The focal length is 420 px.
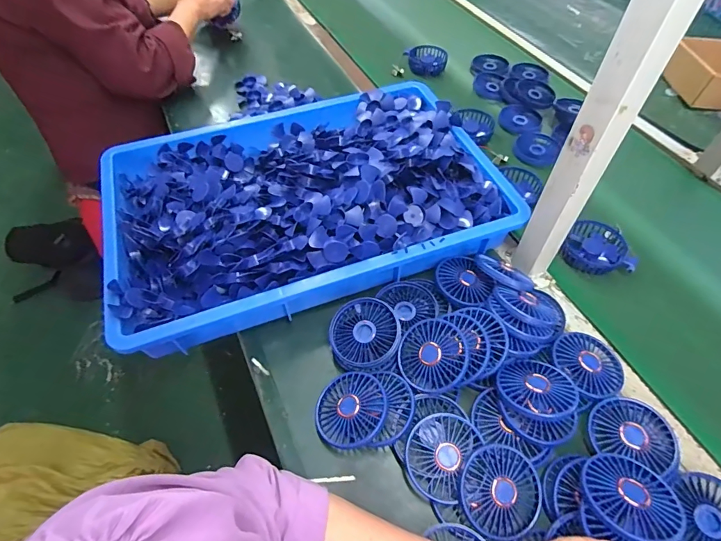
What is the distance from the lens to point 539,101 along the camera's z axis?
837 mm

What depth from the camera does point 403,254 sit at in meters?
0.54

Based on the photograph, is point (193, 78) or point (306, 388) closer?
point (306, 388)

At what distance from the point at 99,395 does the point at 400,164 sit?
110.6cm

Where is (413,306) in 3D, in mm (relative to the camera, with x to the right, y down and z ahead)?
(72, 49, 567)

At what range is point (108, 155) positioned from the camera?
0.64 metres

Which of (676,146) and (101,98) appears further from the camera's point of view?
(101,98)

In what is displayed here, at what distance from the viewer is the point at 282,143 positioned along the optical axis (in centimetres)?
73.2

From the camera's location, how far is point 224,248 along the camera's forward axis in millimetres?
536

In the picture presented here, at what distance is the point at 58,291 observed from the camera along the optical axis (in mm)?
1340

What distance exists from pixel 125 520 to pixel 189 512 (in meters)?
0.04

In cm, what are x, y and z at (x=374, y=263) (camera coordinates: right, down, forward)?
(1.8, -0.9, 54.0)

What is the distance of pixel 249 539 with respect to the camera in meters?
0.27

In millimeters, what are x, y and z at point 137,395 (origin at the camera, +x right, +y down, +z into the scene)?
(-646, 361, 1201)

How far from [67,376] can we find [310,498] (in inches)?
45.38

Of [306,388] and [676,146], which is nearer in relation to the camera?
[306,388]

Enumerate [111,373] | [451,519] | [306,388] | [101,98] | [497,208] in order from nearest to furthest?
[451,519] → [306,388] → [497,208] → [101,98] → [111,373]

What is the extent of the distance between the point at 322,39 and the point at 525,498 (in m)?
1.02

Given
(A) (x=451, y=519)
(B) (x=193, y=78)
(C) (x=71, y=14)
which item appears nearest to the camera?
(A) (x=451, y=519)

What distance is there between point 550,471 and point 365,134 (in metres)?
0.54

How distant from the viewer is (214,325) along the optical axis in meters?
0.51

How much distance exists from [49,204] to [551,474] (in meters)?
1.74

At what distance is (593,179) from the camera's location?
0.47 meters
